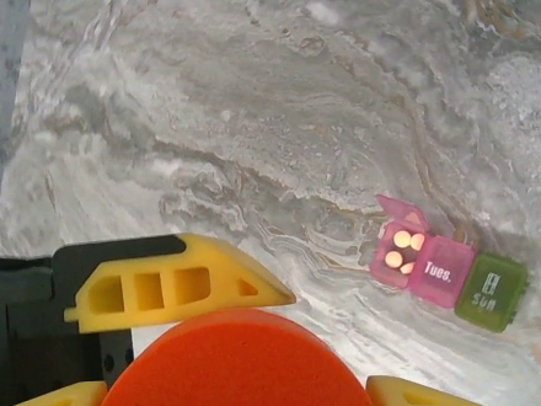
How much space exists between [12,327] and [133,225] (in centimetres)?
35.0

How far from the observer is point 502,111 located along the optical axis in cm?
31.3

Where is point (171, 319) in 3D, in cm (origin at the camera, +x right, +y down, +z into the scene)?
(-2.8, 3.3, 13.4)

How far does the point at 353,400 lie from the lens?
74 millimetres

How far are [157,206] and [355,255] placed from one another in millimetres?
204

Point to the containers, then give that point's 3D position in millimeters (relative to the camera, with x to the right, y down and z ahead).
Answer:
[445,274], at (105, 44, 297)

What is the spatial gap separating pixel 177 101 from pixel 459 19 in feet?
0.818

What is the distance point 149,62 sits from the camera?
485 mm

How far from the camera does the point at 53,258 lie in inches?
5.22

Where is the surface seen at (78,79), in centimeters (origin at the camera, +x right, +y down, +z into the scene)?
(-22.4, -14.4, 54.6)

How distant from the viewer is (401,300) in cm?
33.2

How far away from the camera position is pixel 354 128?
0.363 m

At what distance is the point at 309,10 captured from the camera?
39.3 centimetres

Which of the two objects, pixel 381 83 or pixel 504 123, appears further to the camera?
pixel 381 83

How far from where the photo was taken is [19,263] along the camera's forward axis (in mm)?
152

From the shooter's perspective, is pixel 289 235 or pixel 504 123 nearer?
pixel 504 123

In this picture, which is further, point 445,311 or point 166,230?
point 166,230

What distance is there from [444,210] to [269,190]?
13.6 centimetres
